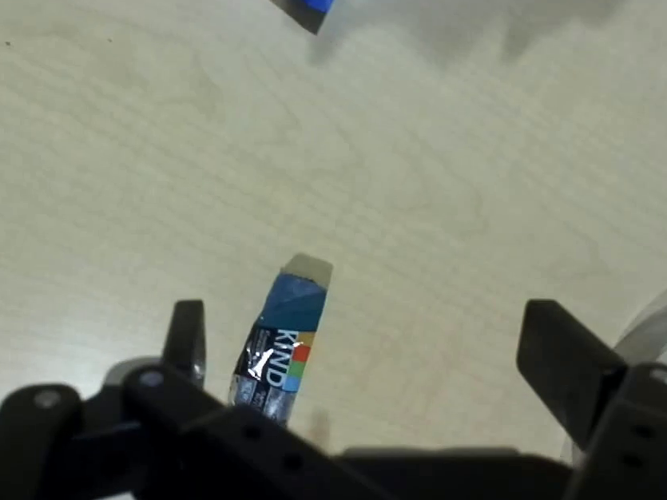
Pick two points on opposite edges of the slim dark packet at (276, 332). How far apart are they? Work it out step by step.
Actual span: about 3.4 cm
Endpoints: (254, 324), (311, 345)
Apparent span = sqrt((311 - 254)^2 + (345 - 324)^2) = 61 px
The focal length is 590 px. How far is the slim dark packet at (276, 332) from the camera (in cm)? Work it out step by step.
Distance = focal length * actual span / apparent span = 590 * 3.4 / 61 = 32.9 cm
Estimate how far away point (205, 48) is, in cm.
30.9
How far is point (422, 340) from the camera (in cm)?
34.8
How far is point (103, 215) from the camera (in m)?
0.325
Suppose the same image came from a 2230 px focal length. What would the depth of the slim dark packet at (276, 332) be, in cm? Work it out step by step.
Distance = focal length * actual span / apparent span = 2230 * 3.4 / 61 = 124.3 cm
